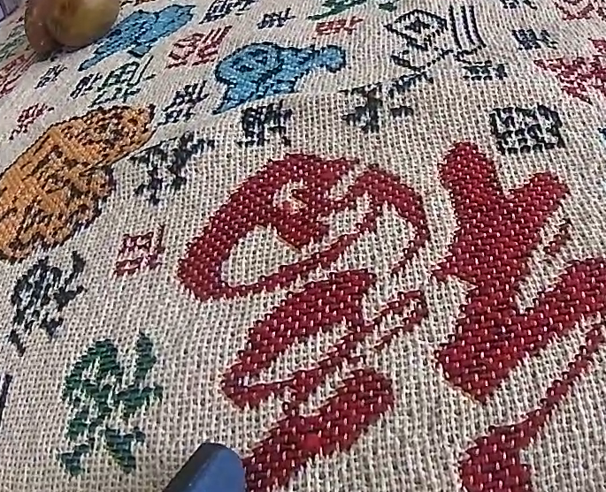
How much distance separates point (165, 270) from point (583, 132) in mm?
142

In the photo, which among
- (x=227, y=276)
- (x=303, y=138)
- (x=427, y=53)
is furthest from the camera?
(x=427, y=53)

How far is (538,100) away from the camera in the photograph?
0.567 feet

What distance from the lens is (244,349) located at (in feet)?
0.456

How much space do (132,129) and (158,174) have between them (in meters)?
0.051

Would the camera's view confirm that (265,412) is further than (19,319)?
No

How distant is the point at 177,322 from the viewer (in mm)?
151

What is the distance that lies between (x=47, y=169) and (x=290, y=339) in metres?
0.157

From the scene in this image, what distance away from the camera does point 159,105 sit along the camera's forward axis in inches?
9.42

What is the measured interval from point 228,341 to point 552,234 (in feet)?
0.305

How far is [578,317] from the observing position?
0.396ft

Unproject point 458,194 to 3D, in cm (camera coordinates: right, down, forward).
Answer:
(4.6, -1.6, 15.7)

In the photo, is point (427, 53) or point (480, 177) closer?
point (480, 177)

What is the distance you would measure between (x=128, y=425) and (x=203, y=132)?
110 millimetres

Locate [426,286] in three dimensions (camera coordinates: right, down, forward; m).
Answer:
(0.032, 0.011, 0.138)

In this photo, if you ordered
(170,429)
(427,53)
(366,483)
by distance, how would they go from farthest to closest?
(427,53)
(170,429)
(366,483)

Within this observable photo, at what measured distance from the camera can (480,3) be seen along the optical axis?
0.237 metres

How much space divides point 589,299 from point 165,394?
112mm

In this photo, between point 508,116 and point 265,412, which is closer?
point 265,412

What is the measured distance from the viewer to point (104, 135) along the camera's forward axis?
23.4 centimetres

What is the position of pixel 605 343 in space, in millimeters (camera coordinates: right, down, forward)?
(71, 23, 114)

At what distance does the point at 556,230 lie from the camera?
14.0 centimetres

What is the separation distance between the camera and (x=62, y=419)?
0.140 m
